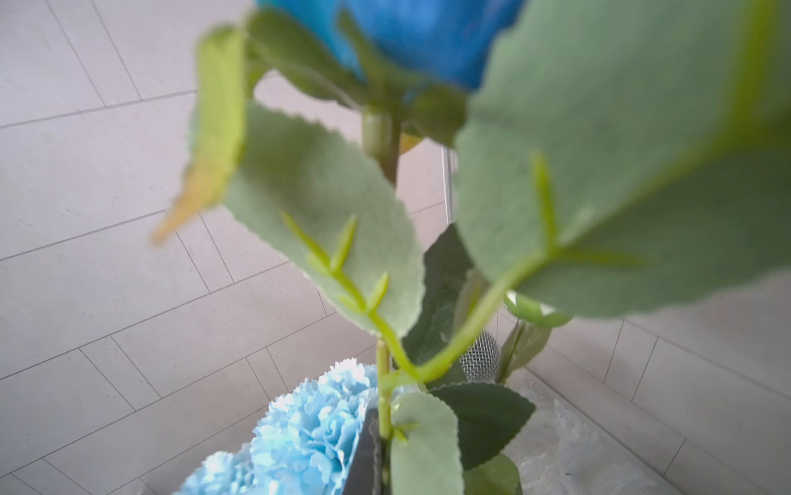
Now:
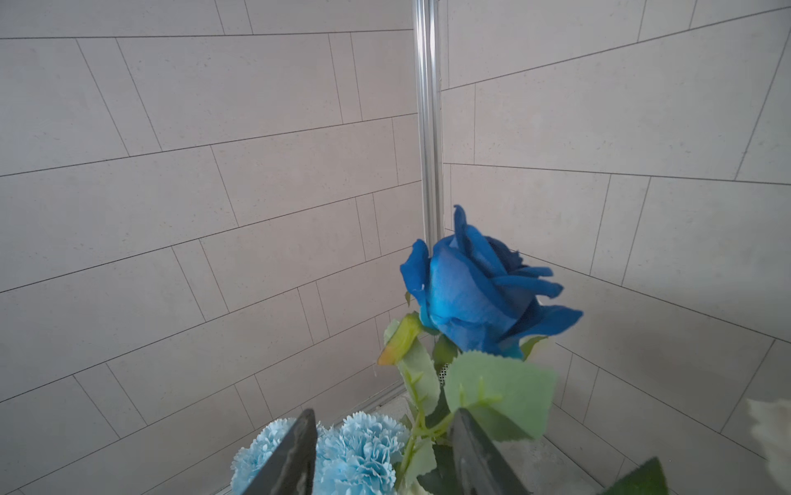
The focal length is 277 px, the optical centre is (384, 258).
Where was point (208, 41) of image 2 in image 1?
out of view
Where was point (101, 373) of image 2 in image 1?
[108, 347]
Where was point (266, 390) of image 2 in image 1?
[279, 363]
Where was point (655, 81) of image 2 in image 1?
out of view
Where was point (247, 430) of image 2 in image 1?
[263, 403]
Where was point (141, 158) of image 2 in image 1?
[119, 109]
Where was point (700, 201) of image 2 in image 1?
out of view
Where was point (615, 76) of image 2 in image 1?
out of view
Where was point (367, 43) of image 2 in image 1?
out of view
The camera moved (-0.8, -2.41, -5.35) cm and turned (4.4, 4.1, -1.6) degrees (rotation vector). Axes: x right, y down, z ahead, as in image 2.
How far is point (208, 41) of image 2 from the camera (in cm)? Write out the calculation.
Match in image 1: out of view, so can't triangulate
Estimated depth ≈ 37.6 cm
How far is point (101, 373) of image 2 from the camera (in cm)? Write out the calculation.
Match in image 1: (108, 347)
Lens distortion: small, but non-square pixels can throw off triangulation
Estimated depth ≈ 42.3 cm
